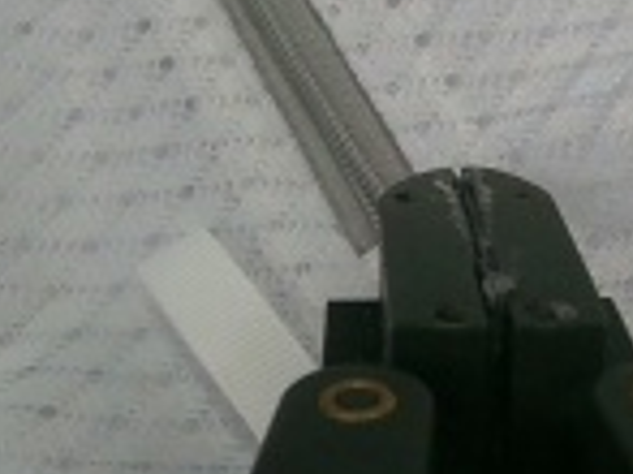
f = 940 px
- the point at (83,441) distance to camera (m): 0.097
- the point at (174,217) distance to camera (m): 0.107
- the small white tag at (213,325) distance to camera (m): 0.097
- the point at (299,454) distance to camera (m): 0.065
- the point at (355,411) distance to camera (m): 0.069
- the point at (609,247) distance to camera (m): 0.094
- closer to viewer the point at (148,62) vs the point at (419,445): point at (419,445)
